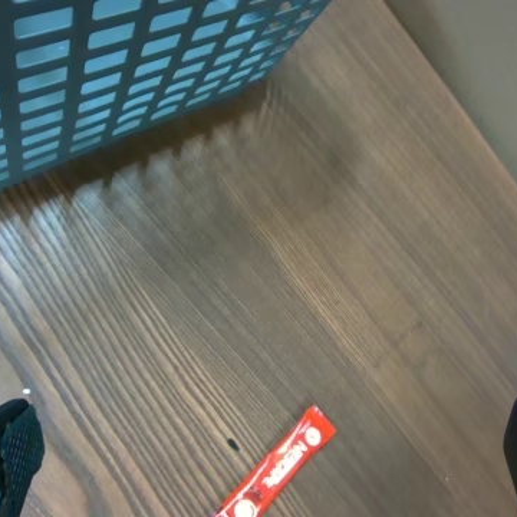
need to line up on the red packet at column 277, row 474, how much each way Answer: 0 cm right / 27 cm down
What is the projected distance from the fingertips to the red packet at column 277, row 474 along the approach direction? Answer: 20 cm
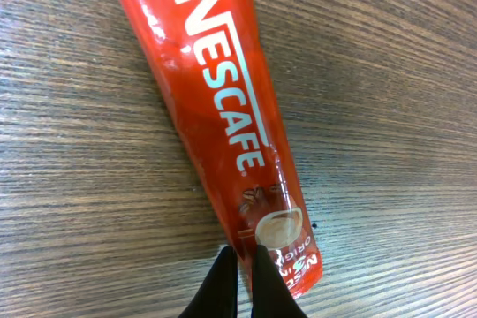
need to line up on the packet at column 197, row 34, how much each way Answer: 1 cm left / 7 cm up
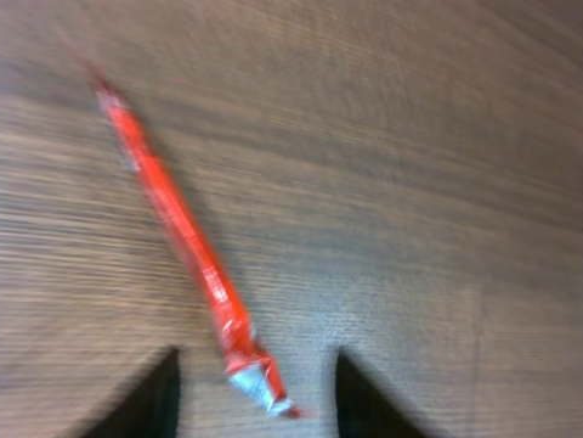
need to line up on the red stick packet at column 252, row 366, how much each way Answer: 0 cm left / 6 cm down
